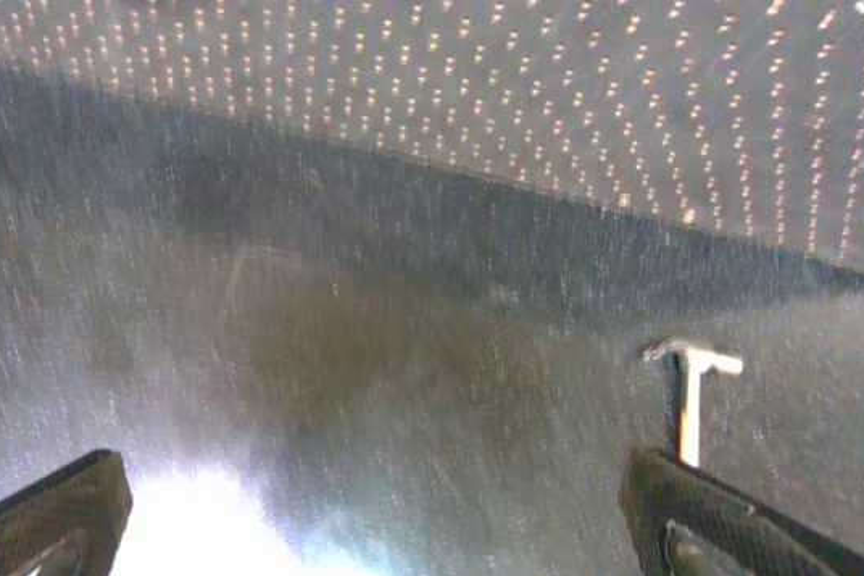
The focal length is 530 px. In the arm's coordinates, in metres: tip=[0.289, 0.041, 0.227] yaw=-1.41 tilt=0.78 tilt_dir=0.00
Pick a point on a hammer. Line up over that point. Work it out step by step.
Hammer: at (687, 396)
Where the gripper would land: (321, 447)
Gap right in the picture ~ 0.244 m
Gap up in the picture ~ 0.037 m
Picture right, in the arm's axes = (cos(yaw), sin(yaw)) = (cos(-1.41), sin(-1.41)) = (0.160, -0.987)
Picture up, in the arm's axes = (-sin(yaw), cos(yaw)) = (0.987, 0.160)
Move = gap right * picture right + gap up * picture up = 0.244 * (0.160, -0.987) + 0.037 * (0.987, 0.160) = (0.076, -0.235) m
Target = tip + move = (0.289, 0.041) + (0.076, -0.235) = (0.365, -0.194) m
Length of the move = sqrt(0.076**2 + (-0.235)**2) = 0.247 m
Lined up before the move (within 0.02 m)? 0.247 >= 0.02, so no
